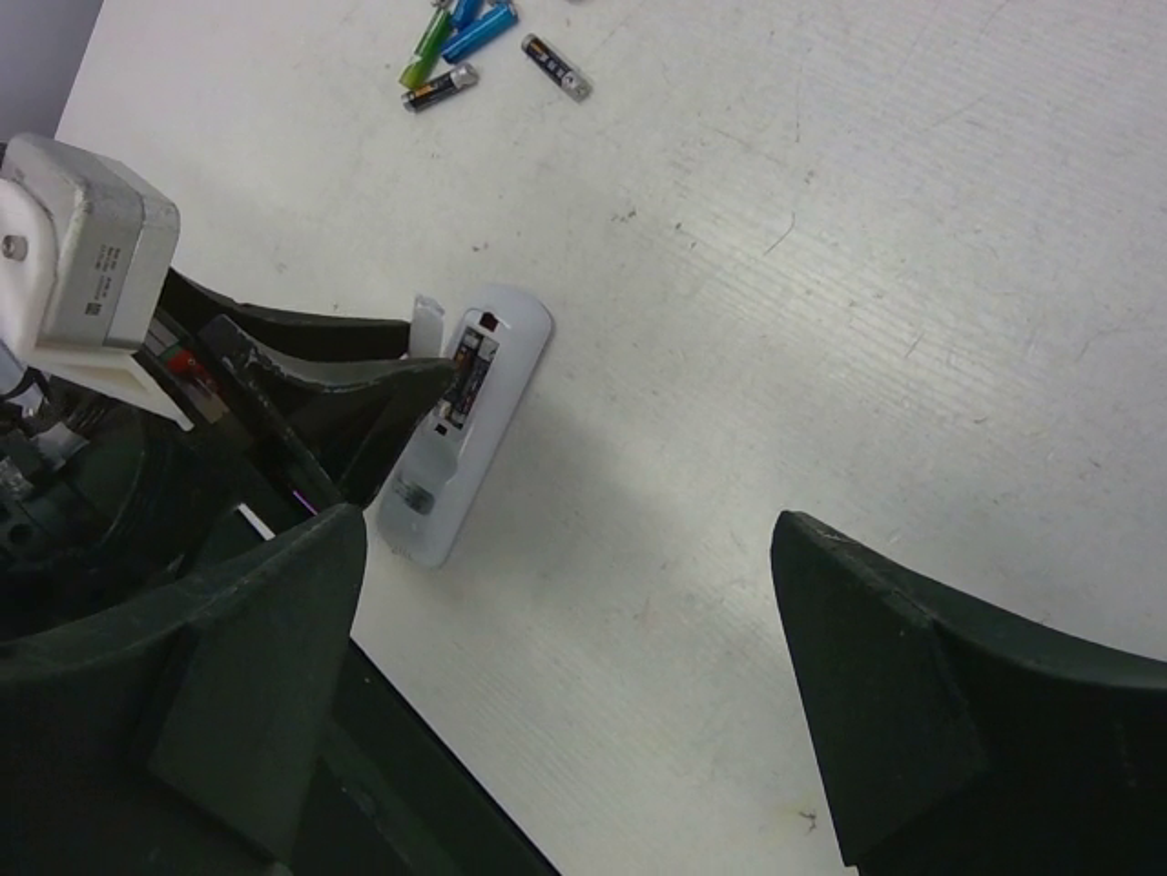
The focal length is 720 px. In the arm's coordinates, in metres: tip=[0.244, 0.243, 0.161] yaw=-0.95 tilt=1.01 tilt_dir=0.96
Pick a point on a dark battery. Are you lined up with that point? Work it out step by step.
Dark battery: at (464, 73)
Where the gripper would land if lowered vertically: (755, 502)
Error right in the image ≈ -0.140 m
Error up in the image ≈ 0.210 m
Image right, in the arm's axes = (cos(yaw), sin(yaw)) = (cos(-0.95), sin(-0.95)) = (0.582, -0.813)
Image up, in the arm's axes = (-sin(yaw), cos(yaw)) = (0.813, 0.582)
Move = error right × image right + error up × image up = -0.140 × (0.582, -0.813) + 0.210 × (0.813, 0.582) = (0.089, 0.236) m
Target = tip + move = (0.244, 0.243) + (0.089, 0.236) = (0.333, 0.479) m
Length of the move = √(0.089² + 0.236²) = 0.252 m
Lined up (within 0.02 m)? 0.252 ≥ 0.02, so no
